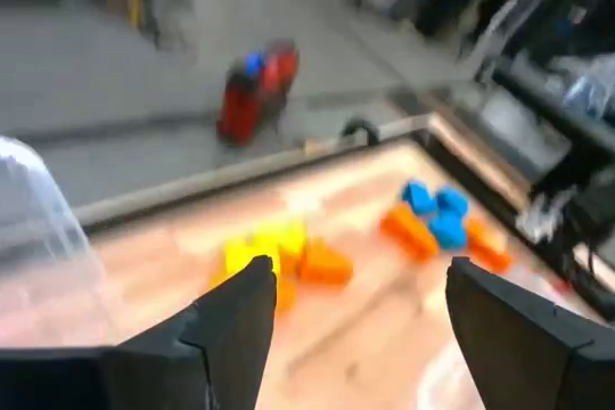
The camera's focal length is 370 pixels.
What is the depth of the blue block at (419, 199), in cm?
64.8
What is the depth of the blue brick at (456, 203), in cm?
67.5
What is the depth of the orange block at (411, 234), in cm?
56.1
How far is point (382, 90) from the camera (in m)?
2.922
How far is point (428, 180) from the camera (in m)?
0.736
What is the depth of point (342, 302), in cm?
47.0
